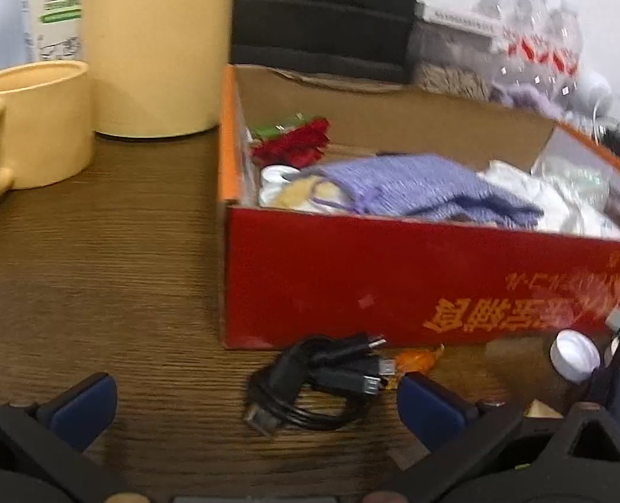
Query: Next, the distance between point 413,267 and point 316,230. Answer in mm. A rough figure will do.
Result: Estimated: 43 mm.
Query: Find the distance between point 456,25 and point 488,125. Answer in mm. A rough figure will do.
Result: Around 136 mm, point to point.
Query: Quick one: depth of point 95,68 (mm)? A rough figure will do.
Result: Approximately 324 mm.
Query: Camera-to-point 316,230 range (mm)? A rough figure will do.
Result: Somewhere near 149 mm.
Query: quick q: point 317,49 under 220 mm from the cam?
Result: nope
